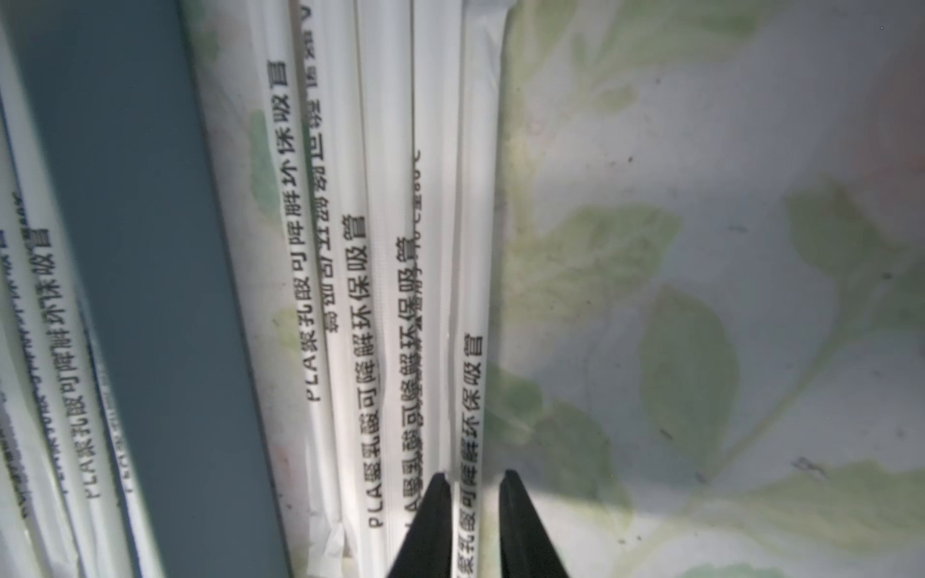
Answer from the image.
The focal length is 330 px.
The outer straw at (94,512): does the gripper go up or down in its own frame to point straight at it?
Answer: Down.
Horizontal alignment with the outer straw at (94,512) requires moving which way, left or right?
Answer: Left.
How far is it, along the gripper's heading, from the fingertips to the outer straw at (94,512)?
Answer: 0.8 cm.
